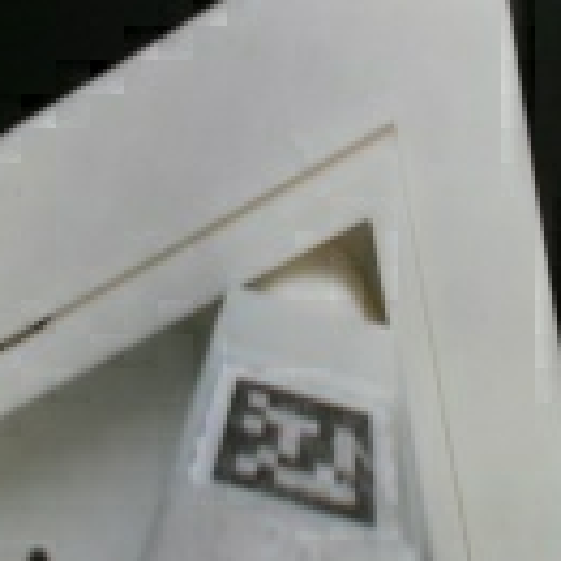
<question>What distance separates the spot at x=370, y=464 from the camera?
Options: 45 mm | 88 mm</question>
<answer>88 mm</answer>
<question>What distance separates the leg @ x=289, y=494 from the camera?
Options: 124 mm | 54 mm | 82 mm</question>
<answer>82 mm</answer>
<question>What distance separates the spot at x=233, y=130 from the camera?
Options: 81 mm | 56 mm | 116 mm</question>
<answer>116 mm</answer>
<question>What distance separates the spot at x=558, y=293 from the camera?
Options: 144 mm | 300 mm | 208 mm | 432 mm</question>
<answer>144 mm</answer>
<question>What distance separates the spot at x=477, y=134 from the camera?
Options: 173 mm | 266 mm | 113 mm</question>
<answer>113 mm</answer>
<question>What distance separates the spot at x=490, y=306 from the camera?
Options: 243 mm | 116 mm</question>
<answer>116 mm</answer>
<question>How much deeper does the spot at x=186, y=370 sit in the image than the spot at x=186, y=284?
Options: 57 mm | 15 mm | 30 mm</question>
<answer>30 mm</answer>
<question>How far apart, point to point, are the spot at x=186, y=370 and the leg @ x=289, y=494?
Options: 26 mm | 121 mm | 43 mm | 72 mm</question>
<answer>72 mm</answer>
